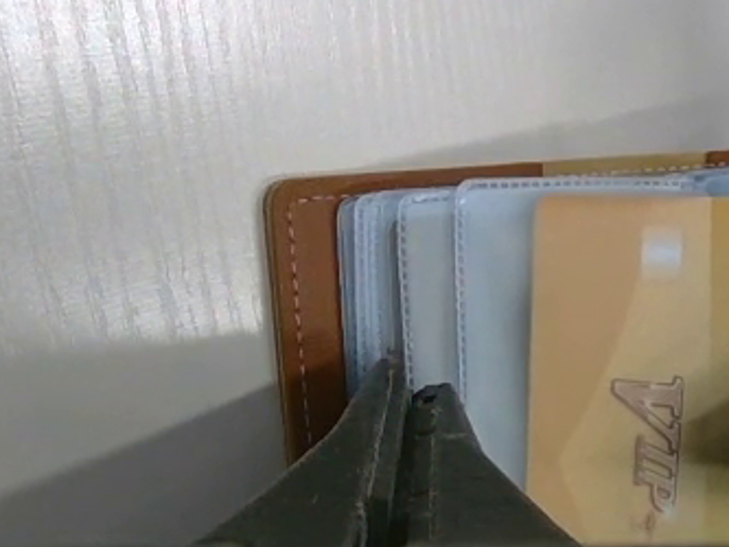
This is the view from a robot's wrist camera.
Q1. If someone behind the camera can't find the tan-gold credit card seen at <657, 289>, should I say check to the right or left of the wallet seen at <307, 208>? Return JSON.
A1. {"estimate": "right"}

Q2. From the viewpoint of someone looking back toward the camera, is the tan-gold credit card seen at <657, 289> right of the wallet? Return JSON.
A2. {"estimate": "no"}

